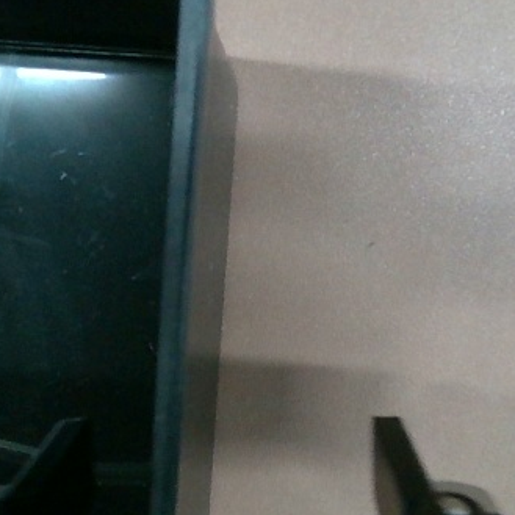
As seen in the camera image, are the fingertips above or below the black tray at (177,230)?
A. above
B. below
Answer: B. below
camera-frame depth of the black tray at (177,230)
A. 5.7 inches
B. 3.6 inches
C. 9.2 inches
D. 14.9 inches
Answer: B. 3.6 inches
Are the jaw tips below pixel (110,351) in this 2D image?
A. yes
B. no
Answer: A. yes
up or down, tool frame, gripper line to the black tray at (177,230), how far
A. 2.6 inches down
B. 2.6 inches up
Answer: B. 2.6 inches up
